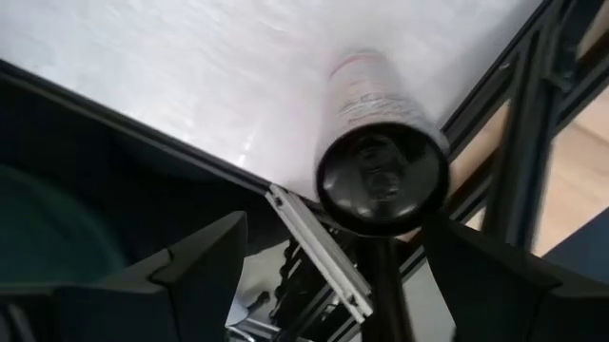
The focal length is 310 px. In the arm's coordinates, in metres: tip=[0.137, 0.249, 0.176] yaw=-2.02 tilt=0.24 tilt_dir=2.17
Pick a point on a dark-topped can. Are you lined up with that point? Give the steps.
Dark-topped can: pixel (382, 176)
Spot straight below the gripper: (342, 195)
Gap right in the image ≈ 0.015 m
Gap up in the image ≈ 0.008 m
Image right, in the arm's axes = (cos(yaw), sin(yaw)) = (cos(-2.02), sin(-2.02)) = (-0.434, -0.901)
Image up, in the arm's axes = (-sin(yaw), cos(yaw)) = (0.901, -0.434)
Move = gap right × image right + gap up × image up = 0.015 × (-0.434, -0.901) + 0.008 × (0.901, -0.434) = (0.001, -0.017) m
Target = tip + move = (0.137, 0.249) + (0.001, -0.017) = (0.138, 0.232) m
Length of the move = √(0.001² + (-0.017)²) = 0.017 m
Lined up (within 0.02 m)? 0.017 < 0.02, so yes
